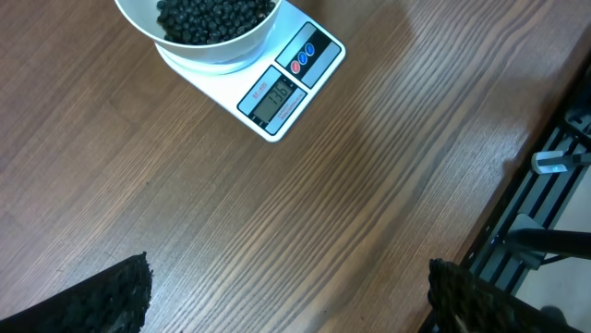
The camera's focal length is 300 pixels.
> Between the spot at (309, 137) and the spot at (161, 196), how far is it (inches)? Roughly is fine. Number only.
7
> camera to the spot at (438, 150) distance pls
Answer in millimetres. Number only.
365
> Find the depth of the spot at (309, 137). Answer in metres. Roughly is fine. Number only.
0.36
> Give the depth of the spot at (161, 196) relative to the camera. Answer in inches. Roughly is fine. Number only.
13
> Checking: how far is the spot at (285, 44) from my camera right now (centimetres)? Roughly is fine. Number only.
35
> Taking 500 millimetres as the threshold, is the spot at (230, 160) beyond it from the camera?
No.
